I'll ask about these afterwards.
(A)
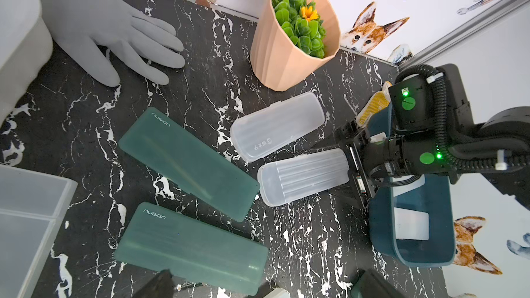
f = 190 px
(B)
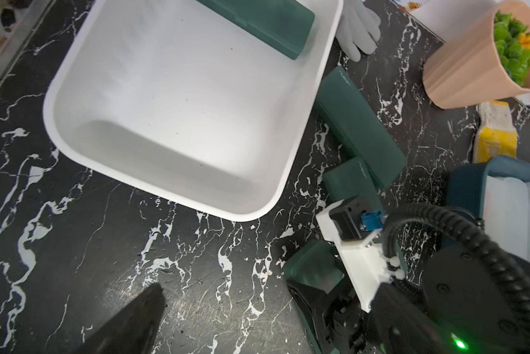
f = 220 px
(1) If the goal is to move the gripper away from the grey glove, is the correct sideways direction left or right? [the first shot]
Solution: Right.
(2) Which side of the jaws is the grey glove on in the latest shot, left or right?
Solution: Right.
